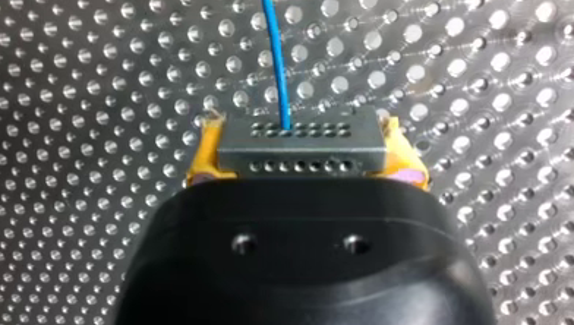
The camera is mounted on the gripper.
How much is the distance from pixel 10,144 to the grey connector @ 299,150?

About 0.294m

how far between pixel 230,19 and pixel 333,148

About 0.163m

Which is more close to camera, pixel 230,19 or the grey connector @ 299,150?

The grey connector @ 299,150

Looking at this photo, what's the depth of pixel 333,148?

About 0.112m

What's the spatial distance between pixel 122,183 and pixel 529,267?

About 0.261m

